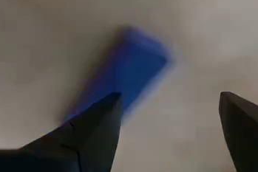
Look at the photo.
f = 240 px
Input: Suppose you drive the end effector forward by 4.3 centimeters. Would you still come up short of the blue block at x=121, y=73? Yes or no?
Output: No
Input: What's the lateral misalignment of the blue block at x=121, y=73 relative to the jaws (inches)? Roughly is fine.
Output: 1 inch to the left
